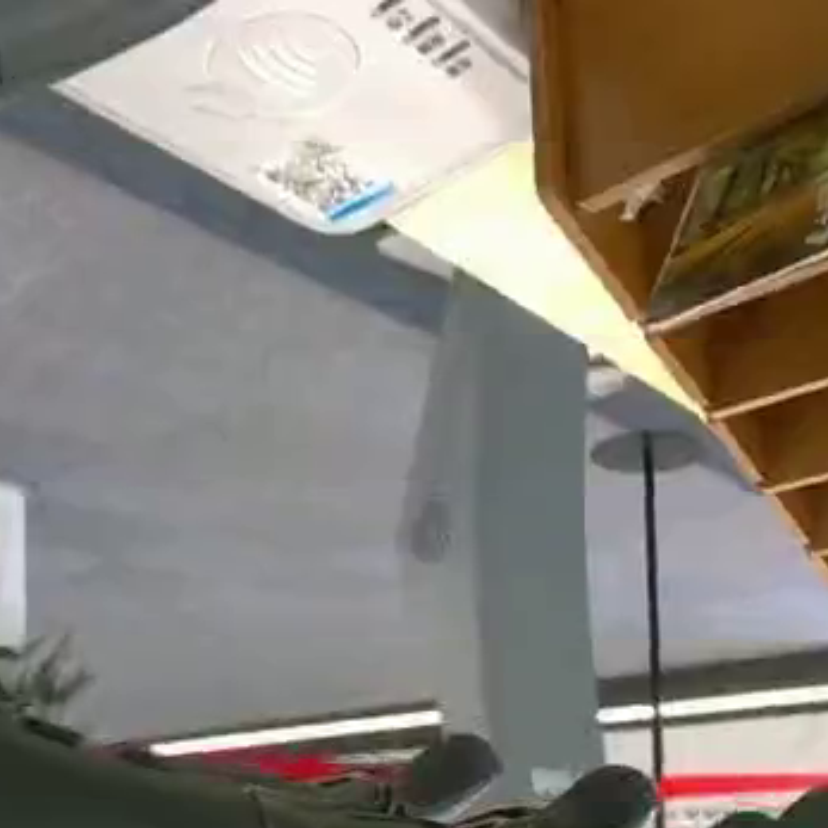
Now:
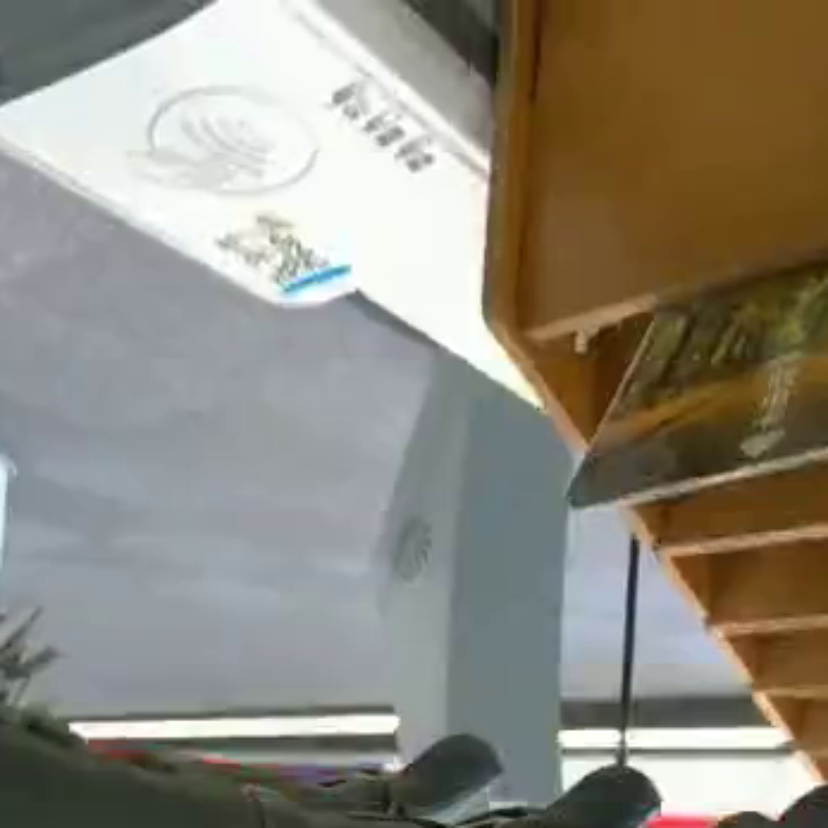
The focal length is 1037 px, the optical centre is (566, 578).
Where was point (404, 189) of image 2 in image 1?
[445, 98]
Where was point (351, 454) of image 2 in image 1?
[363, 449]
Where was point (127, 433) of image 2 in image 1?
[140, 449]
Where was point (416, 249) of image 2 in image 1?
[455, 164]
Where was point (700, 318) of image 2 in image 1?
[742, 165]
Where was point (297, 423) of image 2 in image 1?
[306, 423]
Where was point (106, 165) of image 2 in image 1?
[166, 102]
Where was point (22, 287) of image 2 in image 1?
[26, 312]
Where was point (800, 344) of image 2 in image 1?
out of view
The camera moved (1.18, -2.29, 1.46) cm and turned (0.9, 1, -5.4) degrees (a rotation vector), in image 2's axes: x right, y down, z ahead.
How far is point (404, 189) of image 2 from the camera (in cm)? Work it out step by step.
In image 1: (445, 98)
Lens distortion: small
Without the rotation = (445, 98) rotated by (-0.9, -1, 5.4) degrees = (472, 107)
Disparity in y = 107 - 189 = -82 px
Pixels from centre = 107 - 578 = -471 px
Depth = (focal length * move down - pixels from centre * move ahead) / disparity = (1037 * (-2.29) - (-471) * 1.46) / (-82) = (-2374.73 - (-687.66)) / (-82) = -1687.07 / (-82) = 20.6 cm
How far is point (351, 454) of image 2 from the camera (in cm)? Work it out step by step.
In image 1: (363, 449)
Lens distortion: small
Without the rotation = (363, 449) rotated by (-0.9, -1, 5.4) degrees = (357, 446)
Disparity in y = 446 - 454 = -8 px, too small to triangulate
Depth: about 248.5 cm
